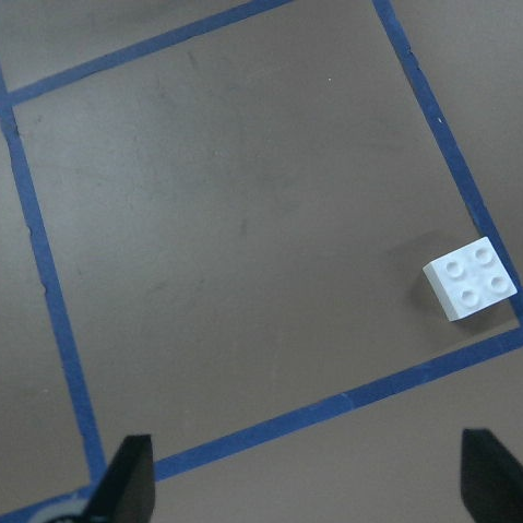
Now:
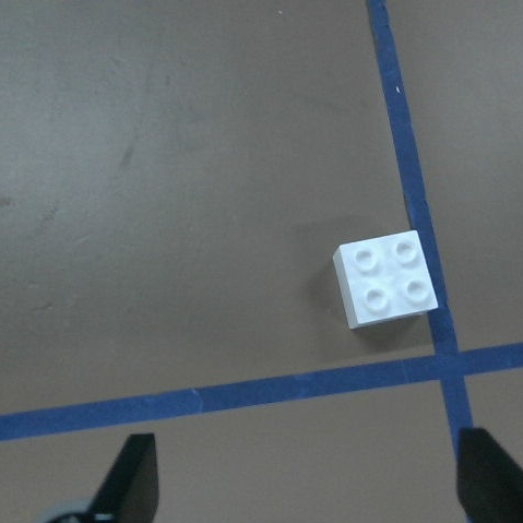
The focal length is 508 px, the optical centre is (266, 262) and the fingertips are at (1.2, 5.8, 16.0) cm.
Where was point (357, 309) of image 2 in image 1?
[456, 308]
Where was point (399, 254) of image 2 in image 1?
[478, 259]
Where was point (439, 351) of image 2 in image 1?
out of view
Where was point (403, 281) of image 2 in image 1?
[486, 278]
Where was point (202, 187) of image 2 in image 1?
[307, 237]
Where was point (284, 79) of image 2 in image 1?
[347, 134]
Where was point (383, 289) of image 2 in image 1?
[473, 288]
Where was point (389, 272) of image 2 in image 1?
[473, 274]
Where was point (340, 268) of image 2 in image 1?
[433, 278]
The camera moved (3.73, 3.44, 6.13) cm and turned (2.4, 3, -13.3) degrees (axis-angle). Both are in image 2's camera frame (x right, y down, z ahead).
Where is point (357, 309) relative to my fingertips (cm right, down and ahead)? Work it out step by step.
In image 1: (456, 308)
Lens distortion: small
Corrected for the turn = (456, 308) rotated by (-2.4, -3, 13.3) degrees = (410, 367)
Parallax in y = 367 - 309 = 58 px
Pixels from centre = 367 - 262 = 105 px
Depth = (focal length × move down - pixels from centre × move ahead) / parallax = (508 × 3.44 - 105 × 6.13) / 58 = (1747.52 - 643.65) / 58 = 1103.87 / 58 = 19.0 cm
Right of the camera = (x - centre x) × depth / focal length = (357 - 266) × 19.0 / 508 = 3.4 cm
Down from the camera = (y - centre y) × depth / focal length = (309 - 262) × 19.0 / 508 = 1.8 cm
From the fingertips = (right, down, depth) - fingertips = (3.4, 1.8, 19.0) - (1.2, 5.8, 16.0) = (2.2, -4.0, 3.0) cm
Between the fingers? no
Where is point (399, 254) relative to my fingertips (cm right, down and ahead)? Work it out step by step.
In image 1: (478, 259)
Lens distortion: small
Corrected for the turn = (478, 259) rotated by (-2.4, -3, 13.3) degrees = (441, 325)
Parallax in y = 325 - 254 = 71 px
Pixels from centre = 325 - 262 = 63 px
Depth = (focal length × move down - pixels from centre × move ahead) / parallax = (508 × 3.44 - 63 × 6.13) / 71 = (1747.52 - 386.19) / 71 = 1361.33 / 71 = 19.2 cm
Right of the camera = (x - centre x) × depth / focal length = (399 - 266) × 19.2 / 508 = 5.0 cm
Down from the camera = (y - centre y) × depth / focal length = (254 - 262) × 19.2 / 508 = -0.3 cm
From the fingertips = (right, down, depth) - fingertips = (5.0, -0.3, 19.2) - (1.2, 5.8, 16.0) = (3.8, -6.1, 3.2) cm
Between the fingers? no
